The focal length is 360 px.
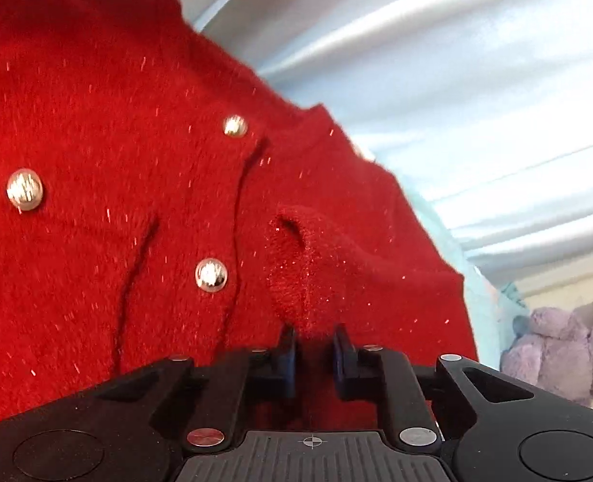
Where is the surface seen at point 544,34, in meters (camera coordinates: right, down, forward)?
(0.233, -0.197, 0.240)

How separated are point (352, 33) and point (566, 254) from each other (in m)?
0.591

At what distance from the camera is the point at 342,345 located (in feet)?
0.373

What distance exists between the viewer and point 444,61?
29.9cm

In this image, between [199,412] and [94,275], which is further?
[94,275]

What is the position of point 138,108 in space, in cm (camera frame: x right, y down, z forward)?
(-9.1, -7.6, 18.4)

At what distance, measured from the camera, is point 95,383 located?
0.410 feet

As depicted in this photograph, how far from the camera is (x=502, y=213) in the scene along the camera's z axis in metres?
0.511

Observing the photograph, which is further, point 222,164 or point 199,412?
point 222,164

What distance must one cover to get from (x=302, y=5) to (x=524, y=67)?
9.04 inches

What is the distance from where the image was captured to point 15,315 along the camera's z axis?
0.361 ft

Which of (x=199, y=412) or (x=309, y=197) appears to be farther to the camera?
(x=309, y=197)

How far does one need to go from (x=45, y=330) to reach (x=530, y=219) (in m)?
0.624

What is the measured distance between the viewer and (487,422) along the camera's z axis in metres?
0.059

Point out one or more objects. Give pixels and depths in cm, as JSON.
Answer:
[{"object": "purple teddy bear", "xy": [589, 352], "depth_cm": 41.2}, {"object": "small red knit cardigan", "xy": [94, 227], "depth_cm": 14.8}]

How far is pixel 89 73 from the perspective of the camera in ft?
0.535

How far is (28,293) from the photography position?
117 millimetres

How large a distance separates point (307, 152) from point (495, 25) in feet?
0.694
